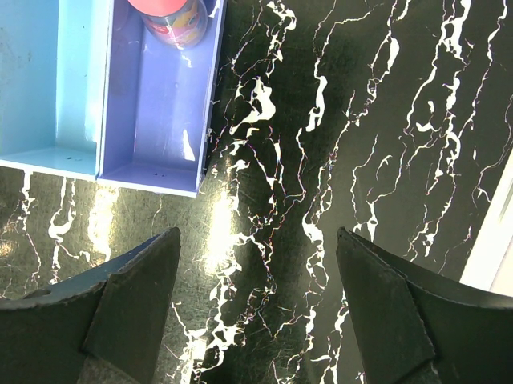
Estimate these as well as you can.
(1) What is the lateral distance, with direction, from the gripper tips to the end light blue bin at x=54, y=40? Tell me briefly.
Solution: About 17.2 cm left, I think.
(2) How much farther forward along the tool axis is the end light blue bin at x=54, y=40 than the fingertips? Tell me briefly.
Solution: About 19.0 cm along the axis.
